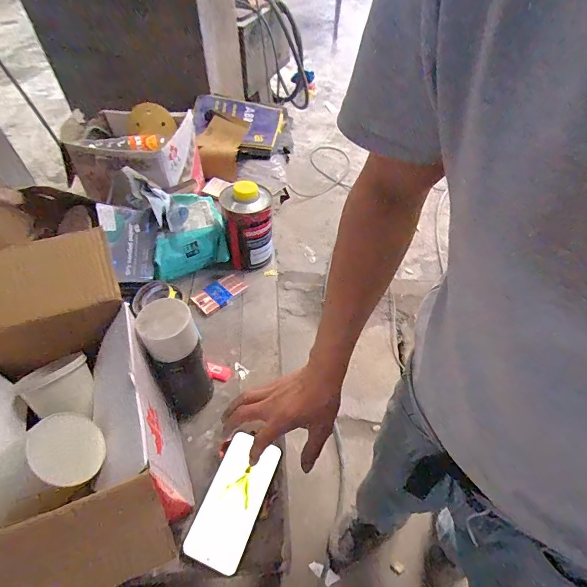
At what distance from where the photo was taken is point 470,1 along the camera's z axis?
0.180m

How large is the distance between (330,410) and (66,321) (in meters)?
0.342

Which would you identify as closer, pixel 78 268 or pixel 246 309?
pixel 78 268

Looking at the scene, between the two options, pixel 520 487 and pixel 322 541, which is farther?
pixel 322 541

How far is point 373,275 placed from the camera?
18.03 inches

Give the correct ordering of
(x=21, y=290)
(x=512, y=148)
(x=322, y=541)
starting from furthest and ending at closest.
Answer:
(x=322, y=541) → (x=21, y=290) → (x=512, y=148)

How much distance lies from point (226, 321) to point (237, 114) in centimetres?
75.2

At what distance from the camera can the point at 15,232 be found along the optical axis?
53.8cm

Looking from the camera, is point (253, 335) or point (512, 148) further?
point (253, 335)

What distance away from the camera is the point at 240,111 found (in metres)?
1.122

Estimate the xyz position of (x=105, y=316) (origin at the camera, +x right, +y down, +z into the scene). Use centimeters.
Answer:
(-23.1, 2.8, 44.3)

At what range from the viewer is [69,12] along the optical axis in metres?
0.774

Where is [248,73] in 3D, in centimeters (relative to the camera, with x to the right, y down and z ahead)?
(-20.1, -98.1, 161.0)

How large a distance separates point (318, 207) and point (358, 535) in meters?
1.532

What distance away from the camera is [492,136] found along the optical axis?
7.77 inches

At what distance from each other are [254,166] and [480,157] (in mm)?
862

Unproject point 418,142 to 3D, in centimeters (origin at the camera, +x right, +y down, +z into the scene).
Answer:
(10.0, -12.1, 28.8)

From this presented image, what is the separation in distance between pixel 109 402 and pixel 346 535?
95.6cm

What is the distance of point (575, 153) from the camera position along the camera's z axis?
165mm

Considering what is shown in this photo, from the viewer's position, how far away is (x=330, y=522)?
1141 mm

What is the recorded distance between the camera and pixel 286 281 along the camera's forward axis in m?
1.723

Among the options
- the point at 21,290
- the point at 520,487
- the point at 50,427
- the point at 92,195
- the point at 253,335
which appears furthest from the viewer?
the point at 92,195

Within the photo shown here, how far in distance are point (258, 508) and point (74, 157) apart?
2.364 feet
